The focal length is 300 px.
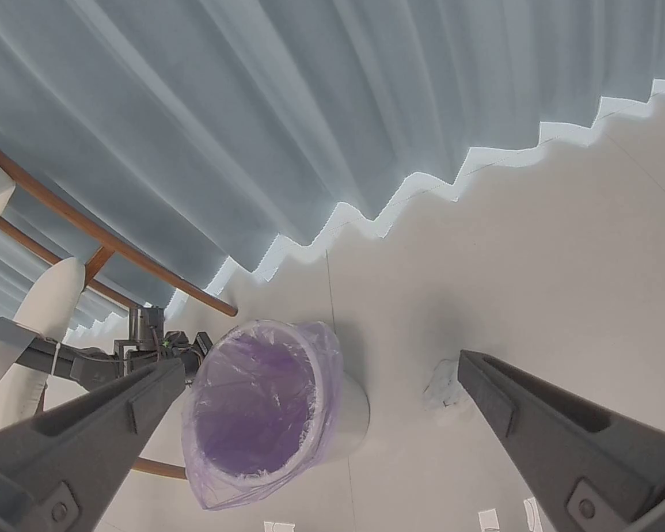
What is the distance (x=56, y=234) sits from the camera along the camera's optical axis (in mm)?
615

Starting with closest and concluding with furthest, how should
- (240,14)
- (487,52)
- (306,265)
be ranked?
(240,14) < (487,52) < (306,265)

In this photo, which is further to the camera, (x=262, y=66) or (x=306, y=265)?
(x=306, y=265)

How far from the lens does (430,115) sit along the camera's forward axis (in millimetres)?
539

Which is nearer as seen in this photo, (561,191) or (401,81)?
(401,81)

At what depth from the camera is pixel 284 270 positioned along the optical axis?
798mm

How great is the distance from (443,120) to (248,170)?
0.423 metres

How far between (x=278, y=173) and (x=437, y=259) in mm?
396

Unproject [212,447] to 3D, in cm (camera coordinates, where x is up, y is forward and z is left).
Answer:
(-25.7, 37.2, 16.2)

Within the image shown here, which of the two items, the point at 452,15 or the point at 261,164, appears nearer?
the point at 452,15

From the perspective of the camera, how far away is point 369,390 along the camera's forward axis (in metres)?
0.559

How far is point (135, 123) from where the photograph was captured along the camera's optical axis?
0.482 metres

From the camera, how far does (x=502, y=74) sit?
0.470 metres

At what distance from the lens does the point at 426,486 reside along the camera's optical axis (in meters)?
0.425

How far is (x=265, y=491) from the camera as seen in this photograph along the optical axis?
12.32 inches

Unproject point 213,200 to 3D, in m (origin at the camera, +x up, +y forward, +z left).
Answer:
(0.154, 0.674, 0.288)

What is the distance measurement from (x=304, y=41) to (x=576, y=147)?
710 millimetres

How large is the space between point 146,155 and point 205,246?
341mm

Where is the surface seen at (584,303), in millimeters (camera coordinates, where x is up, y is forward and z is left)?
(-85, 452, -459)

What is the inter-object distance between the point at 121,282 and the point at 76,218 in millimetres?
413

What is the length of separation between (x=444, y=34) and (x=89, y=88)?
66.9 cm

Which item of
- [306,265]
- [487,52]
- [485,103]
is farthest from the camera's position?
[306,265]

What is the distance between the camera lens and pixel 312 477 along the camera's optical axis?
514mm
